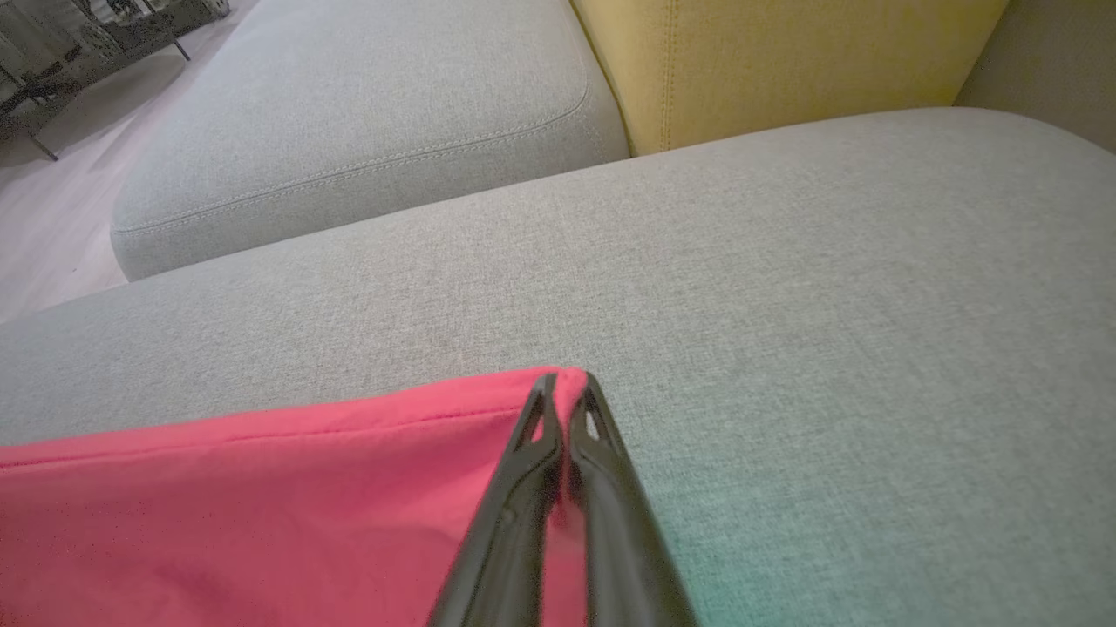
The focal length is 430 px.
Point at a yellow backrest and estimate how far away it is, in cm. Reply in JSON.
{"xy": [726, 68], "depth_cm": 35.0}
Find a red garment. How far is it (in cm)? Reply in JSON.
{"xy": [276, 516], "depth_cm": 13.8}
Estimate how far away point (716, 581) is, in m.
0.13
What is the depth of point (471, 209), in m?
0.27
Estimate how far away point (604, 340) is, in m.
0.18
